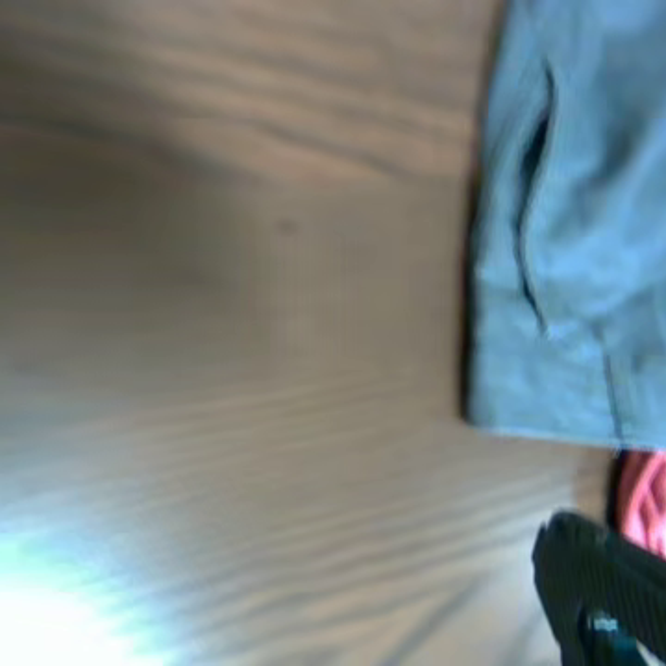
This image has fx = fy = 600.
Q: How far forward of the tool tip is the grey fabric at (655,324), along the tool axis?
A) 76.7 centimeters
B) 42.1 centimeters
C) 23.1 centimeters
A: C) 23.1 centimeters
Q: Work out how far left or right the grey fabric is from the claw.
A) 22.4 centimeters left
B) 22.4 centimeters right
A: B) 22.4 centimeters right
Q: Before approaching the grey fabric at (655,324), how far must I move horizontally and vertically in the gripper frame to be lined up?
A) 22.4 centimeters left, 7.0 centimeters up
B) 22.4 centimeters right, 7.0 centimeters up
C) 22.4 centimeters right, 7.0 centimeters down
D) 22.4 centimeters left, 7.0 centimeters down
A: C) 22.4 centimeters right, 7.0 centimeters down
